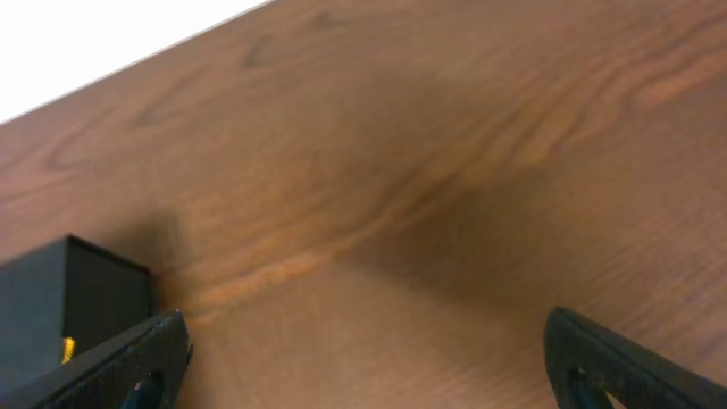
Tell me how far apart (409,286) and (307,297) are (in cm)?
7.6

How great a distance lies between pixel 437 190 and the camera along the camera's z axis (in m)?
0.296

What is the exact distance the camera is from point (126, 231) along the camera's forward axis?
13.19 inches

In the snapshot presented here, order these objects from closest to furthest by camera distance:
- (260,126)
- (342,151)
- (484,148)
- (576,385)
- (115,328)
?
(576,385) < (115,328) < (484,148) < (342,151) < (260,126)

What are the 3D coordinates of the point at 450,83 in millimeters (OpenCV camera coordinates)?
(84, -111, 343)

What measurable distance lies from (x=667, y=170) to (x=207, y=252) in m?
0.363

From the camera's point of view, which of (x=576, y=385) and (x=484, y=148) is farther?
(x=484, y=148)

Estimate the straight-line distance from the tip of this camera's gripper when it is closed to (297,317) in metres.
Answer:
0.188

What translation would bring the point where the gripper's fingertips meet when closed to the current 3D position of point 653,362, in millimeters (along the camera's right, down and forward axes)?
(53, -6, -29)

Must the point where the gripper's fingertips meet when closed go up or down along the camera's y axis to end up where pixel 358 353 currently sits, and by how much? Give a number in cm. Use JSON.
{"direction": "down", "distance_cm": 6.8}

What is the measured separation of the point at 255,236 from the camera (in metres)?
0.307

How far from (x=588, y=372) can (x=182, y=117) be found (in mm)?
414

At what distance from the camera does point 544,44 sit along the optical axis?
34.3 cm

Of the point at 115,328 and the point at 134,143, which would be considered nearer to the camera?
the point at 115,328

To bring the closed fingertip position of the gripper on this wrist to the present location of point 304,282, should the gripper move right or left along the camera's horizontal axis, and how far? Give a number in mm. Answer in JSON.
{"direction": "left", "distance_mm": 42}

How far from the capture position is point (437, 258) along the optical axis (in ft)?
0.887

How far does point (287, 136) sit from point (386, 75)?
11.4 cm

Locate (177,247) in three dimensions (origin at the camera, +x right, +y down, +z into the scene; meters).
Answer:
(-0.157, 0.038, 0.317)

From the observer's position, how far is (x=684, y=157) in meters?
0.270

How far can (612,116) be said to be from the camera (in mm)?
297

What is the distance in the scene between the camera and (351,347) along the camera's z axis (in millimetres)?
254

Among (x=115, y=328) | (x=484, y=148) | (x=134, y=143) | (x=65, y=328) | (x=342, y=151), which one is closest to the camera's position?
(x=65, y=328)

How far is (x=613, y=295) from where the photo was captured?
237 millimetres

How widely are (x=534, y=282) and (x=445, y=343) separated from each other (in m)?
0.074

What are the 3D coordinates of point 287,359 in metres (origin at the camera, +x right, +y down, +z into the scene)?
(-0.051, 0.110, 0.258)

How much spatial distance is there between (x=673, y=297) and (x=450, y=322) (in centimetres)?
14.0
